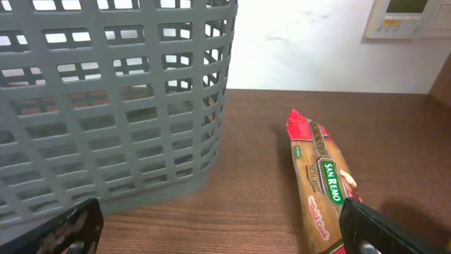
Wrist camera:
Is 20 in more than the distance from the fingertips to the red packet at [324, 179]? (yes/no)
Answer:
yes
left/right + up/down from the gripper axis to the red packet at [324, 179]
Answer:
right 4.9 in, down 4.2 in
